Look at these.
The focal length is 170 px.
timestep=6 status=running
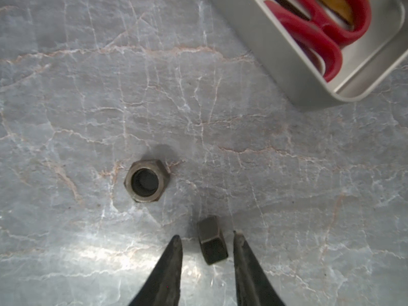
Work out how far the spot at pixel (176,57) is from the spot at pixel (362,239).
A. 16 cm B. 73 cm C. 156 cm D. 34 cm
A
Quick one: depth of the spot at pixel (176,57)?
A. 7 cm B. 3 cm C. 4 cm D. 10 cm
D
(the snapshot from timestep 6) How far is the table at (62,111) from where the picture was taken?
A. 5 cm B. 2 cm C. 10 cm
C
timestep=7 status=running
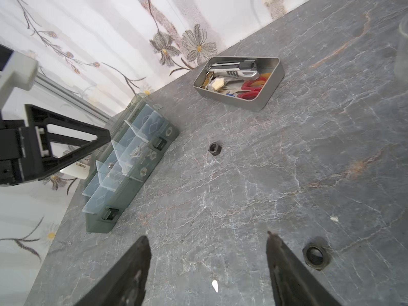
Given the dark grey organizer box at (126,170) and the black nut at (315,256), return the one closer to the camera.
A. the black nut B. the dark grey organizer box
A
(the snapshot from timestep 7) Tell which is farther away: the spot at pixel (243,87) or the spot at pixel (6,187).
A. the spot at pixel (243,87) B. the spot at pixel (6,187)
B
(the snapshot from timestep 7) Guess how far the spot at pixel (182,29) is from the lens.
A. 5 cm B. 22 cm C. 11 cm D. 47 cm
D
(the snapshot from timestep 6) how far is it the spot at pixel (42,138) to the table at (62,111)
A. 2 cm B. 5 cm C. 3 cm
A
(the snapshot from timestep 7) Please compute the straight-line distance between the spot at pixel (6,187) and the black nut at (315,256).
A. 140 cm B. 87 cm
B
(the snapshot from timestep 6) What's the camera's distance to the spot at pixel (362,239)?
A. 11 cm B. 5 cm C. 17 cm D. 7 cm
A
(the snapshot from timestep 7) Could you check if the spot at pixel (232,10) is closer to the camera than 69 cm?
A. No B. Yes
B
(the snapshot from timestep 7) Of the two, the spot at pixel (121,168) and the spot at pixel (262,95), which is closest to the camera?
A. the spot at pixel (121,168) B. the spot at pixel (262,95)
B
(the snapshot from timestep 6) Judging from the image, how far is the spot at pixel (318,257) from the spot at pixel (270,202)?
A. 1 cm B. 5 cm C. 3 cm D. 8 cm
B
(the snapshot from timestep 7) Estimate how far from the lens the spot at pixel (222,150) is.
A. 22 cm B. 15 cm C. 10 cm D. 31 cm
D
